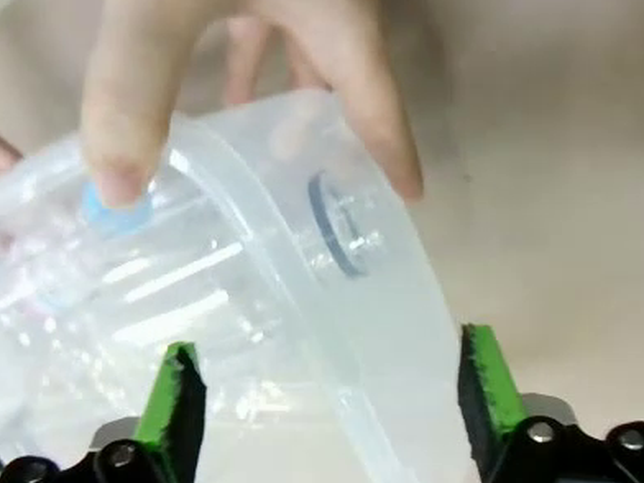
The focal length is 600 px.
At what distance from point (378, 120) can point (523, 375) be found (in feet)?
0.624

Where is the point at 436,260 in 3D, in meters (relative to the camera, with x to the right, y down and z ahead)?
(0.060, 0.010, 0.308)

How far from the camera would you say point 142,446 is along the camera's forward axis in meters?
0.105

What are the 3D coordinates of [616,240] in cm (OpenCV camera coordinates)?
(13.8, 0.0, 25.6)

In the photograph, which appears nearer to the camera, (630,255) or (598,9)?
(598,9)

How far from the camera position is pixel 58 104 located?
1.285 feet

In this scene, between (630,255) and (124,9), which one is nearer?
(124,9)

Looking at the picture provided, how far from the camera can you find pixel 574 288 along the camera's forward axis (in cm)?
27.8

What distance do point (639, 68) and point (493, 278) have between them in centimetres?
12.9

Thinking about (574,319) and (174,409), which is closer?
(174,409)

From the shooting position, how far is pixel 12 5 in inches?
14.50

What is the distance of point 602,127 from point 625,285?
0.080m

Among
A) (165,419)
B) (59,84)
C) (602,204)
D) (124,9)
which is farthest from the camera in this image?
(59,84)

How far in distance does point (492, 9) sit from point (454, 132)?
61 millimetres

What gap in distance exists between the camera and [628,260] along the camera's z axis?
257 mm

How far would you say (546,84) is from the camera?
0.783ft

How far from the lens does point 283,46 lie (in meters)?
0.289

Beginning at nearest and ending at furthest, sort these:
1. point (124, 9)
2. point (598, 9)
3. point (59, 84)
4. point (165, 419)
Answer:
point (165, 419)
point (124, 9)
point (598, 9)
point (59, 84)

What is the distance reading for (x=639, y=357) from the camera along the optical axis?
0.277 m

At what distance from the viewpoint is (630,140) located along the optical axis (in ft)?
0.759

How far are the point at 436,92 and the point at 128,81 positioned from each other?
0.157m

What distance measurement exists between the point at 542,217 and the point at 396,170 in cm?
9.5

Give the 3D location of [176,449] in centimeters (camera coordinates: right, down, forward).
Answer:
(-3.0, 4.3, 11.6)
